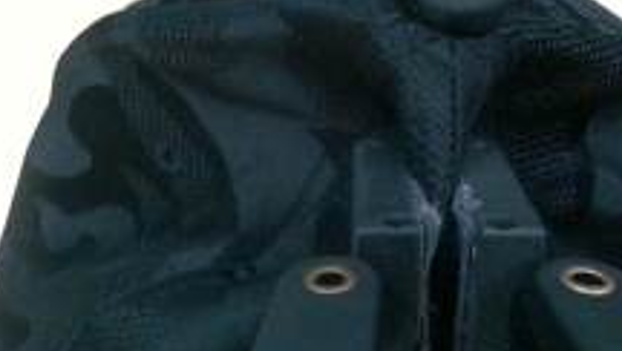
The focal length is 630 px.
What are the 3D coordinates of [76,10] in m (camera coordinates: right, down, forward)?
(-0.112, -0.080, 0.307)

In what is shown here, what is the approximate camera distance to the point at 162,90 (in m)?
0.11

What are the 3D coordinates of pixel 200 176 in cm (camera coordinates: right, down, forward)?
(-1.8, 0.0, 10.7)

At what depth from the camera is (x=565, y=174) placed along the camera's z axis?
106 millimetres

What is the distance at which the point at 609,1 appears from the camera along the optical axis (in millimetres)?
329

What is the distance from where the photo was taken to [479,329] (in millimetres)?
80

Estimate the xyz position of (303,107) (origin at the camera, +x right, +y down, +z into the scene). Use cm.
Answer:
(-0.1, -1.1, 10.5)

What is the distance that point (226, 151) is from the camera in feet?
0.35

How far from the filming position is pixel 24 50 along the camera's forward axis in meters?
0.29

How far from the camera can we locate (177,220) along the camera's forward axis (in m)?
0.11

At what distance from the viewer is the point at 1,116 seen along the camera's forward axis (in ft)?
0.86

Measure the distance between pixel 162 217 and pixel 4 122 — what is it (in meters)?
0.18

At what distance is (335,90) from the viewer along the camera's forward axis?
0.10 m
